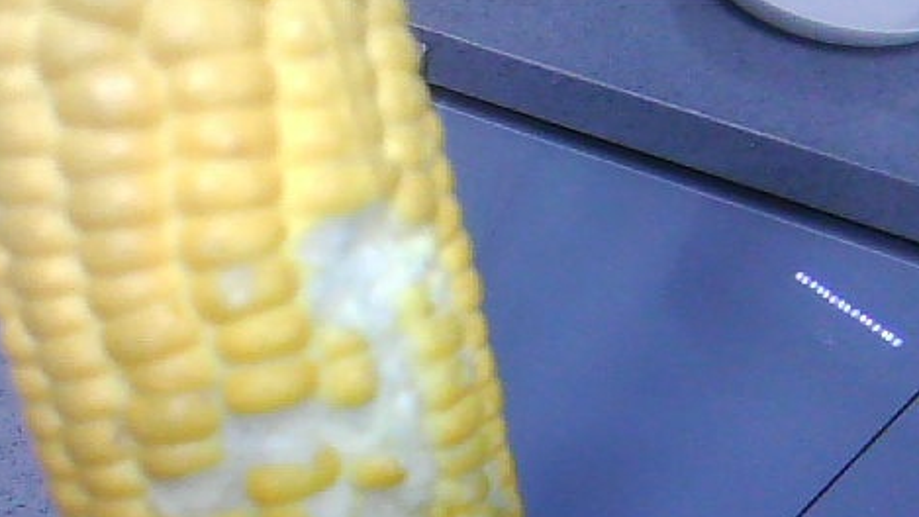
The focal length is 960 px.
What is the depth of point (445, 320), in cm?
8.5
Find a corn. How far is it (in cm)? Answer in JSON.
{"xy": [206, 179], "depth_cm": 7.5}
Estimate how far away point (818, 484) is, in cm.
82.7
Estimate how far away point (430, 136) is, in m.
0.09
